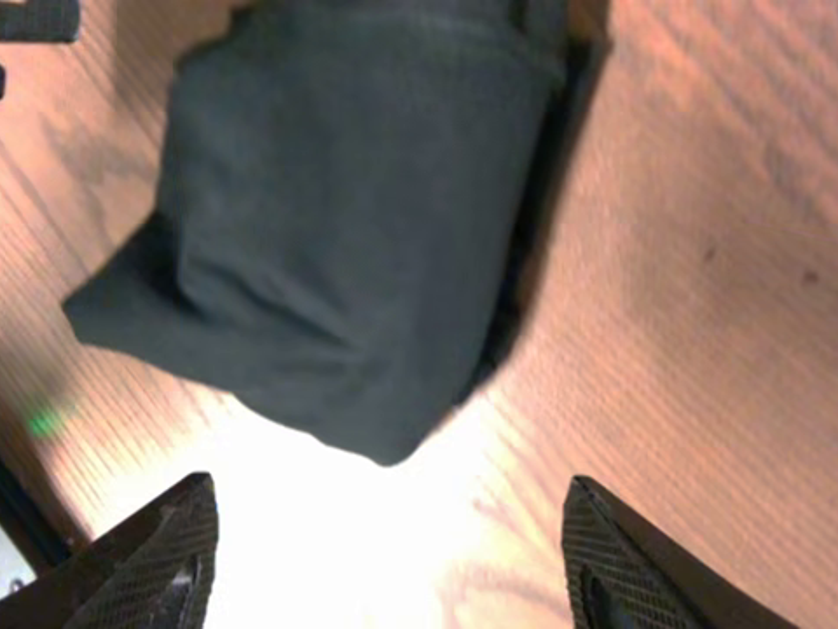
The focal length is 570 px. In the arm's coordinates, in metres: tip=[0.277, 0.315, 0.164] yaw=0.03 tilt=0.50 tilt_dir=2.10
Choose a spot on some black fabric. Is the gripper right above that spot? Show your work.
Black fabric: at (301, 282)
Going straight down, the gripper lands at: (490, 391)
Offset right in the picture ≈ -0.070 m
Offset up in the picture ≈ 0.048 m
Picture right, in the arm's axes = (cos(yaw), sin(yaw)) = (cos(0.03), sin(0.03)) = (1.000, 0.030)
Picture up, in the arm's axes = (-sin(yaw), cos(yaw)) = (-0.030, 1.000)
Move = offset right × picture right + offset up × picture up = -0.070 × (1.000, 0.030) + 0.048 × (-0.030, 1.000) = (-0.071, 0.046) m
New position = tip + move = (0.277, 0.315) + (-0.071, 0.046) = (0.206, 0.361) m
Length of the move = √((-0.071)² + 0.046²) = 0.085 m
Lined up (within 0.02 m)? 0.085 ≥ 0.02, so no
